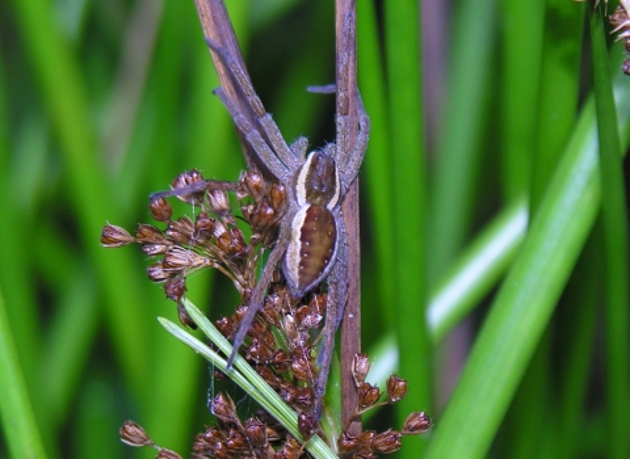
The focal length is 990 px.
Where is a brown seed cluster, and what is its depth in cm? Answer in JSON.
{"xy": [206, 232], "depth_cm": 9.5}
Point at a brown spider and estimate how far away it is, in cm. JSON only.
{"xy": [306, 199], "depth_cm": 12.3}
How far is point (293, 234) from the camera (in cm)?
11.6
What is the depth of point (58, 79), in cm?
12.8
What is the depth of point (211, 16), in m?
0.107
